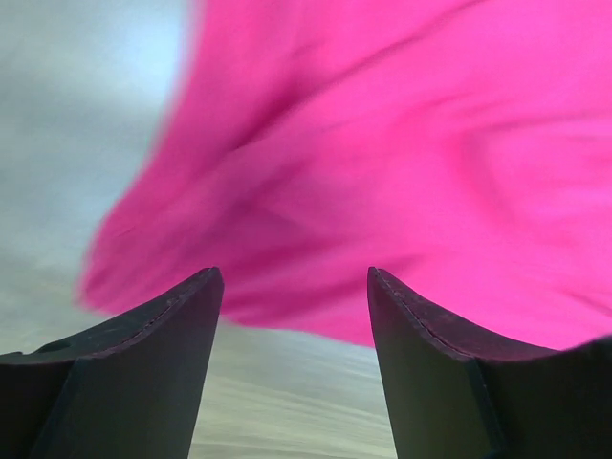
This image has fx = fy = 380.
Who's closer to the camera, the spot at (10, 283) or the spot at (564, 242)?

The spot at (10, 283)

Who's closer to the camera, the spot at (165, 88) or the spot at (571, 29)?

The spot at (165, 88)

Estimate the camera's range to the spot at (175, 168).

16.7 cm

Find out if the spot at (544, 26) is farther than 30 cm from the camera
Write 1 for yes and 0 for no.

0

Let me know the depth of the spot at (207, 232).

17.8 cm

